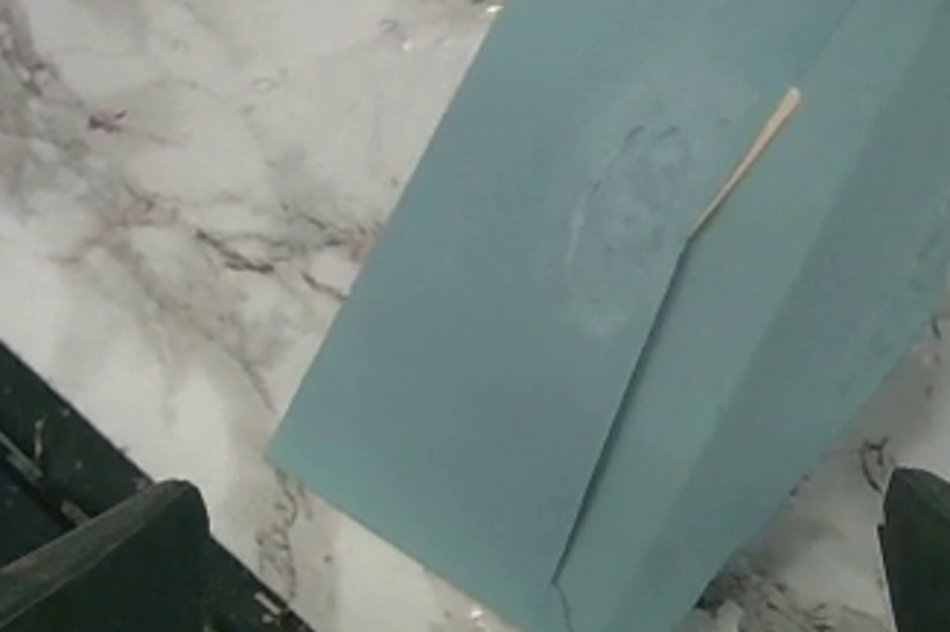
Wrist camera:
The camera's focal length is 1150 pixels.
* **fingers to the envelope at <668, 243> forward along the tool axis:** 13.1 centimeters
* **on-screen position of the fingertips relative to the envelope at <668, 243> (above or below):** Below
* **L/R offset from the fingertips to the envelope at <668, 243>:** Right 2.7 centimeters
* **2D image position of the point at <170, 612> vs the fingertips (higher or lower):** Lower
